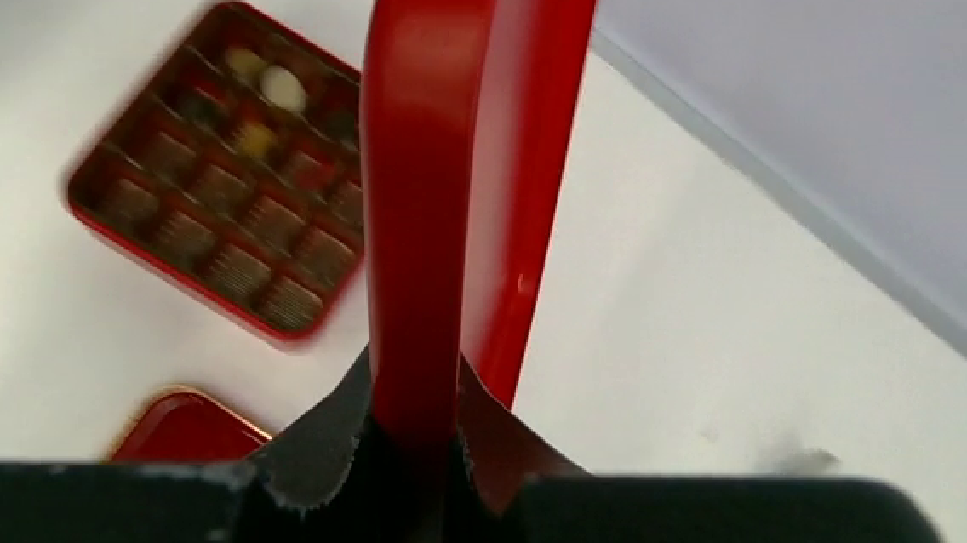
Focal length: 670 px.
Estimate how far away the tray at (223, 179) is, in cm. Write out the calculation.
Real size ≈ 18.6 cm
Edges: (177, 281), (320, 50)
Apparent size = √((320 − 177)² + (281 − 50)²) = 272 px
Depth = focal length × real size / apparent size = 670 × 18.6 / 272 = 45.8 cm
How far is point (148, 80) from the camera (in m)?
0.42
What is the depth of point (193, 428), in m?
0.44
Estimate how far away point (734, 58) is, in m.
0.51
